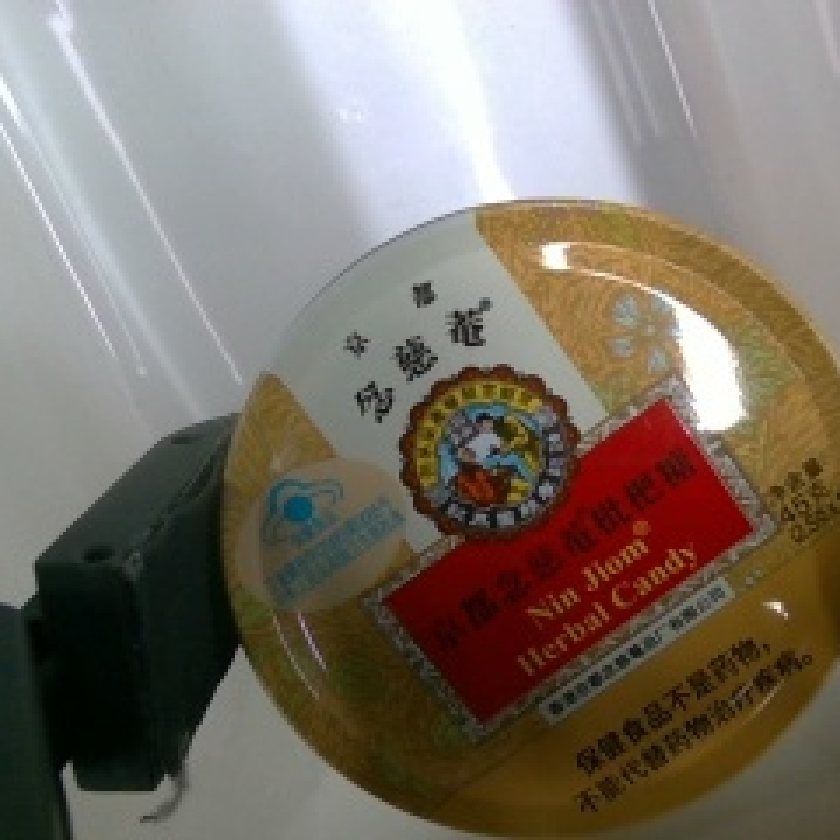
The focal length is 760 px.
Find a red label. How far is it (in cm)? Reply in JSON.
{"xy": [530, 596], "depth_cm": 7.2}
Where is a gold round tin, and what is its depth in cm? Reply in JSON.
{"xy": [551, 463], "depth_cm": 7.0}
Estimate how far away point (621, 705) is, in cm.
7.4
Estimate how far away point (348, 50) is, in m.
0.173
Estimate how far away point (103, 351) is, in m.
0.178
